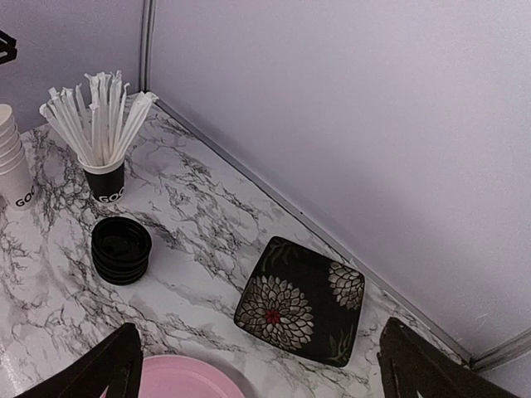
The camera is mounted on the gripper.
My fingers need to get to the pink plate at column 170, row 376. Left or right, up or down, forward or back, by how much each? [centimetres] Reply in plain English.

For the tool tip to get to the pink plate at column 170, row 376, move it 11.8 cm left, 26.6 cm down and 12.0 cm forward.

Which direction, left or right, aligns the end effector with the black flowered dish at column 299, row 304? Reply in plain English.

To bring the tool in line with the black flowered dish, nudge it right.

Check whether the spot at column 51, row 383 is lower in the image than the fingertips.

Yes.

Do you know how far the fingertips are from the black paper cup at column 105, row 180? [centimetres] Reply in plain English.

The separation between the fingertips and the black paper cup at column 105, row 180 measures 44.2 cm.

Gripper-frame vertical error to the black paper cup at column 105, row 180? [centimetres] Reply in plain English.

The up/down move of the end effector in its own frame that lines it up with the black paper cup at column 105, row 180 is 7.9 cm down.

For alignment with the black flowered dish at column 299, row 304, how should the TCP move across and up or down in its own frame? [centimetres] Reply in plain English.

The sideways and vertical offset from the gripper's axis to the black flowered dish at column 299, row 304 is 6.7 cm right and 26.4 cm down.

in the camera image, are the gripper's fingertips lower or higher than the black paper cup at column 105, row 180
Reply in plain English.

The gripper's fingertips are lower in the camera image.

